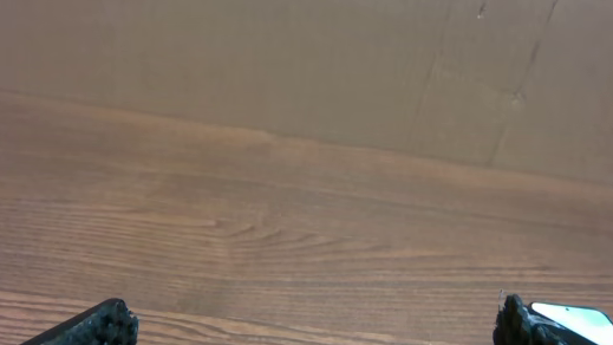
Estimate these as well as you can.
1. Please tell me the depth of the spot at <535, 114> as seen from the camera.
60.0 cm
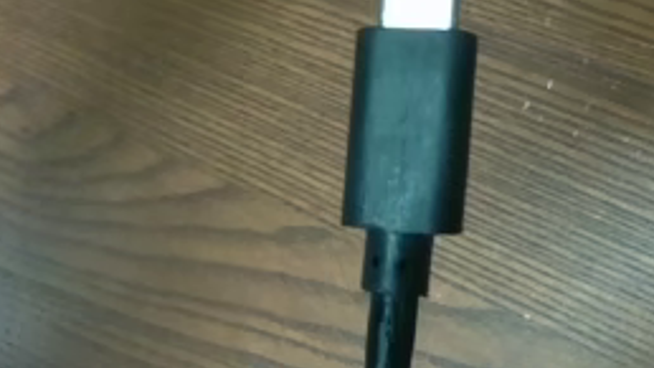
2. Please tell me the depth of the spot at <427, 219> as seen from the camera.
8.6 cm
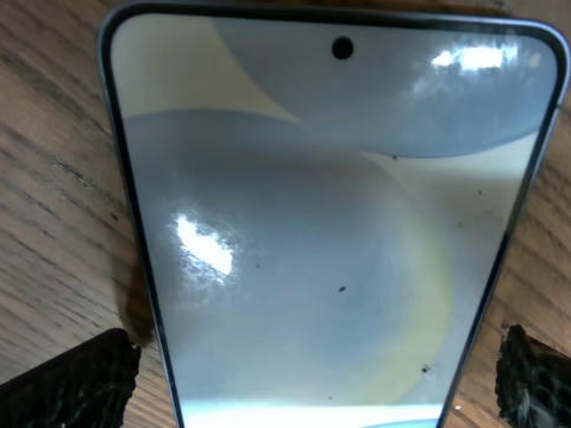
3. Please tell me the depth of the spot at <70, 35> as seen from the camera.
7.0 cm
